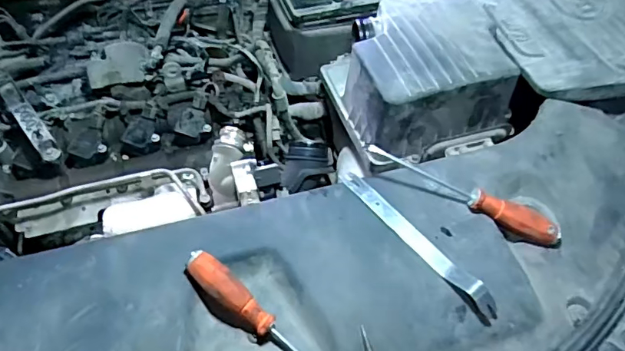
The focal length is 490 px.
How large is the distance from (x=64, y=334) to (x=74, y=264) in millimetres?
77

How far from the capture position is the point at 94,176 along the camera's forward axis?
2.617ft

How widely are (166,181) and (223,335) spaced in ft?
1.139

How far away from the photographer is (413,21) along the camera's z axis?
2.542ft

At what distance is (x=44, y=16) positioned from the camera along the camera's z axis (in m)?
1.079

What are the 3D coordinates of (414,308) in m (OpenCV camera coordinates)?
(0.110, 0.145, 0.541)

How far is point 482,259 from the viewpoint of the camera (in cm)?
58.3

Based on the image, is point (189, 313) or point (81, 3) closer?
point (189, 313)

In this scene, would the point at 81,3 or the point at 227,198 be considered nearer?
the point at 227,198

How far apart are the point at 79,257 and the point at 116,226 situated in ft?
0.559

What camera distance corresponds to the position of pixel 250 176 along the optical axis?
721 mm

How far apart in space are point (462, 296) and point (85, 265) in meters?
0.419

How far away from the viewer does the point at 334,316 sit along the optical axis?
52.8 centimetres

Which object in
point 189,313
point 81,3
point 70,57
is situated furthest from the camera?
point 81,3

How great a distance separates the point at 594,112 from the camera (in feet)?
2.437

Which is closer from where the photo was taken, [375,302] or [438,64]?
[375,302]

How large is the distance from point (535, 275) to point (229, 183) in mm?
426

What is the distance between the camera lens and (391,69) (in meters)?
0.706

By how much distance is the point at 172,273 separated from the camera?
0.536m

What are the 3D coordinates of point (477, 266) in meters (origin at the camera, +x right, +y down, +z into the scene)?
(0.190, 0.104, 0.575)

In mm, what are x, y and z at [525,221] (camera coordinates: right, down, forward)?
(259, 56, 613)

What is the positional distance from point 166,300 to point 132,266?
0.057 meters

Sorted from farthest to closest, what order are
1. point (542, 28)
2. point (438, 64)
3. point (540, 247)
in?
point (542, 28) → point (438, 64) → point (540, 247)
